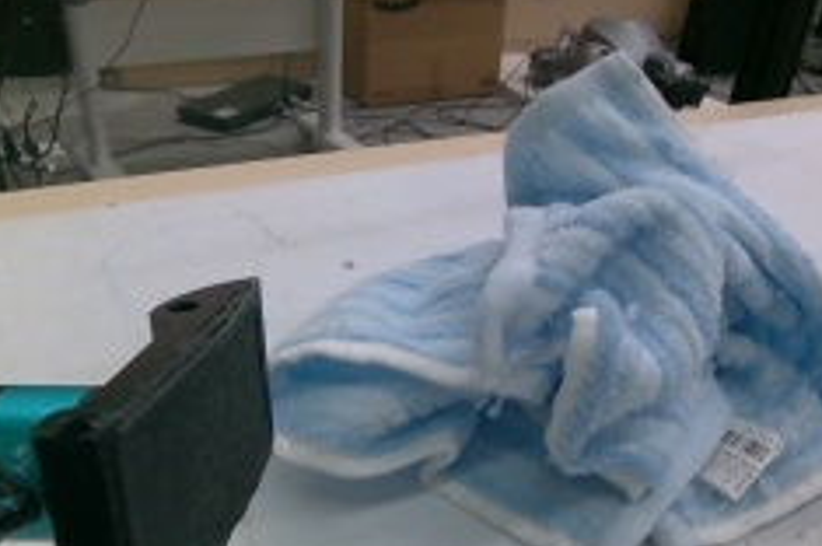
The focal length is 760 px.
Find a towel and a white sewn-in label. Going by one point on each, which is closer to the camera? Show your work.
Towel: pixel (585, 365), depth ~ 18.9 cm
White sewn-in label: pixel (750, 449), depth ~ 23.3 cm
Comparison: 18.9 < 23.3
Closer: towel
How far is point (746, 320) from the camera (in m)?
0.240
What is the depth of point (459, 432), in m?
0.216
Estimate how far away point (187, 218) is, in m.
0.354
